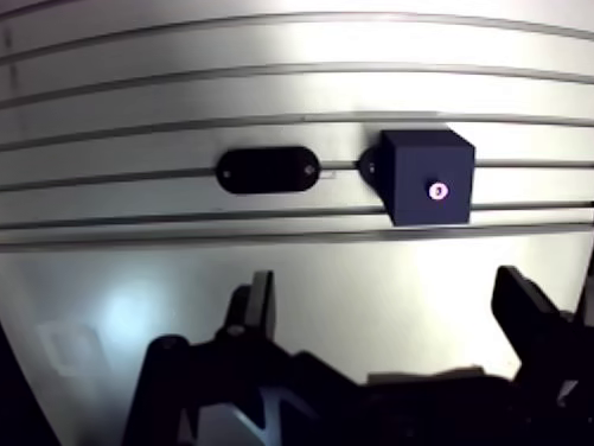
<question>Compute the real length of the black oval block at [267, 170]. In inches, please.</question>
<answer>4 in</answer>
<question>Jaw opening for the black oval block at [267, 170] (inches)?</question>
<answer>2 in</answer>
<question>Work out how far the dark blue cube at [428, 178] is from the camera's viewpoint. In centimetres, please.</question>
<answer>39 cm</answer>
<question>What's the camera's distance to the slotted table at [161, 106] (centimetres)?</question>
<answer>43 cm</answer>
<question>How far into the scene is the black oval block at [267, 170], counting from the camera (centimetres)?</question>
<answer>44 cm</answer>
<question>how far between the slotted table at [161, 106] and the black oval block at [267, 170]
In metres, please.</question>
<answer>0.13 m</answer>
